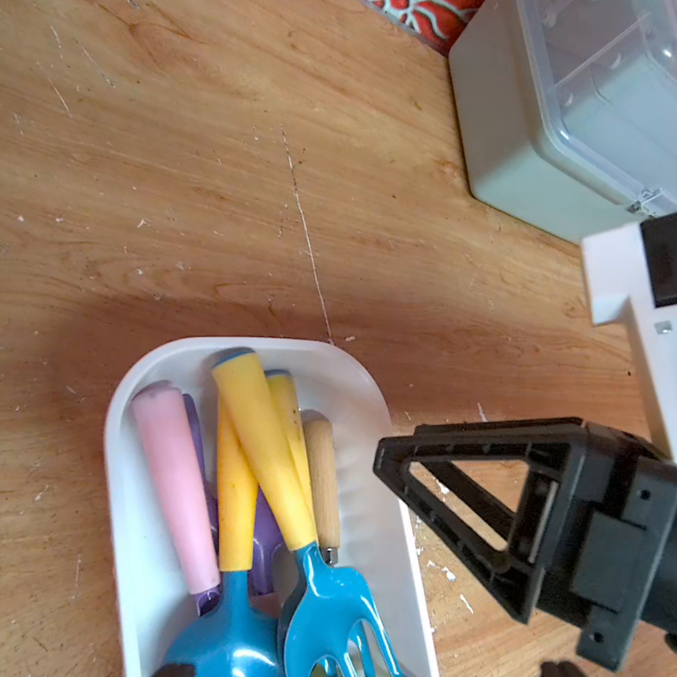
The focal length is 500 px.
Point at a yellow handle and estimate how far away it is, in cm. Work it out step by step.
Position in the image: (247, 400)
Edges: (229, 354), (300, 547)
Size in pixels = √((300 - 229)² + (547 - 354)²) = 206 px
Actual size ≈ 10.6 cm
Distance from the camera = focal length × actual size / size in pixels = 500 × 10.6 / 206 = 25.7 cm
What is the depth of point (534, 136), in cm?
47.0
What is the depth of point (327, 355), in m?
0.300
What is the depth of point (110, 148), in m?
0.316
